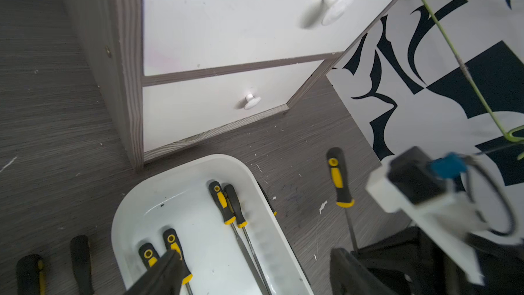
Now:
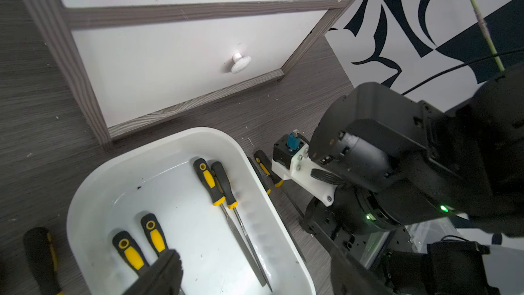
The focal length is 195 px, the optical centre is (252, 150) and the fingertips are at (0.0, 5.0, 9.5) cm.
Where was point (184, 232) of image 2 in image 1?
[199, 247]
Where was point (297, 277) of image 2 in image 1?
out of view
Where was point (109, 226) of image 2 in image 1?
[137, 238]
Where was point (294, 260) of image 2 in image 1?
[298, 277]
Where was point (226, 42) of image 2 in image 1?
[242, 87]
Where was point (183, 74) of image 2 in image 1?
[206, 111]
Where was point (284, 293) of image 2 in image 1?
out of view
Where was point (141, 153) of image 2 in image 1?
[168, 175]
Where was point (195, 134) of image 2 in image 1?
[212, 160]
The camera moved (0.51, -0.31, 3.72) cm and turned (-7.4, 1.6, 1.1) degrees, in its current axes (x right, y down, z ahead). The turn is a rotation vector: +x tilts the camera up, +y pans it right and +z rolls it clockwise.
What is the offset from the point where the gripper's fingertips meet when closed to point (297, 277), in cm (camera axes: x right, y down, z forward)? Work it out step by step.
Match in image 1: out of view, so can't triangulate
Depth by eye ≈ 22.3 cm
Right of the camera ≈ 5.2 cm
Down from the camera ≈ 13.7 cm
From the fingertips = (right, down, depth) - fingertips = (5.2, 13.7, 22.3) - (0.0, 5.0, 9.5) = (5.2, 8.7, 12.8) cm
Between the fingers? no
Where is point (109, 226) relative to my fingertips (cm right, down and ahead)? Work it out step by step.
Match in image 1: (137, 238)
Lens distortion: small
With the camera's turn undone = (137, 238) rotated by (7.4, -1.6, -1.1) degrees = (137, 212)
Shift in x = 137 - 109 = 28 px
Pixels from centre = 137 - 252 = -115 px
Depth = (focal length · move right - pixels from centre · move ahead) / shift = (195 · 0.51 - (-115) · 3.72) / 28 = (99.45 - (-427.8)) / 28 = 527.25 / 28 = 18.8 cm
Right of the camera ≈ -13.8 cm
Down from the camera ≈ 6.9 cm
From the fingertips = (right, down, depth) - fingertips = (-13.8, 6.9, 18.8) - (0.0, 5.0, 9.5) = (-13.8, 1.9, 9.3) cm
Between the fingers? no
